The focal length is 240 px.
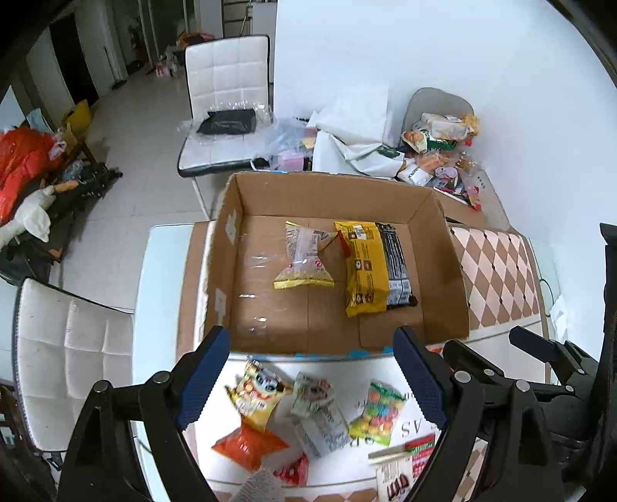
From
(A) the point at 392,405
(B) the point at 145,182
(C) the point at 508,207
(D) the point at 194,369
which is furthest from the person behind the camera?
(B) the point at 145,182

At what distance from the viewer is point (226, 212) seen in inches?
12.14

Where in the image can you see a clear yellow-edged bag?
(304,255)

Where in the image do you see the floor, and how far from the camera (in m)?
[112, 235], 1.099 m

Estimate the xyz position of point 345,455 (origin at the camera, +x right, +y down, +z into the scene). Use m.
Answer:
(0.054, 0.297, 0.275)

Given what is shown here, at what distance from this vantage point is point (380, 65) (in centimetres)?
65.8

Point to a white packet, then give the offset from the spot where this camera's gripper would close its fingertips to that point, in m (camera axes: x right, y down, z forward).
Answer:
(321, 412), offset (0.016, 0.172, 0.151)

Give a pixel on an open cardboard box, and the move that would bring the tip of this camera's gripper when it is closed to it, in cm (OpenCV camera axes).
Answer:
(327, 197), offset (2.8, -13.9, 23.8)

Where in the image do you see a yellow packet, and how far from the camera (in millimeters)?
[364,266], 348 millimeters

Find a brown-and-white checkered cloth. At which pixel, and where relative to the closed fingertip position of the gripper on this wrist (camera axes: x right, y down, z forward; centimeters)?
(497, 270), offset (44.4, -1.6, 30.3)

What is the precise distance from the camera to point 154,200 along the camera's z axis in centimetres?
122.0

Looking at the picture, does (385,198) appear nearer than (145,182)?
Yes

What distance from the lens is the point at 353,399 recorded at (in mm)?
314

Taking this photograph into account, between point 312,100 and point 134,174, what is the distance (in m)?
1.37

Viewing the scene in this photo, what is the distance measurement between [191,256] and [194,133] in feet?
2.68

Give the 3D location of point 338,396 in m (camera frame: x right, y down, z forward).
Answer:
(0.043, 0.200, 0.315)

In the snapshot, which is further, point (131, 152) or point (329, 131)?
point (131, 152)

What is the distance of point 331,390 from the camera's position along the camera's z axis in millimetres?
305

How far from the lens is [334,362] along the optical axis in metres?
0.33

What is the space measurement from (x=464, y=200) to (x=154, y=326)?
114.2 cm

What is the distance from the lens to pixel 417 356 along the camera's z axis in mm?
80

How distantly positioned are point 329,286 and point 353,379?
150 millimetres

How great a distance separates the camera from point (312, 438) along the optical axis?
26.6 cm
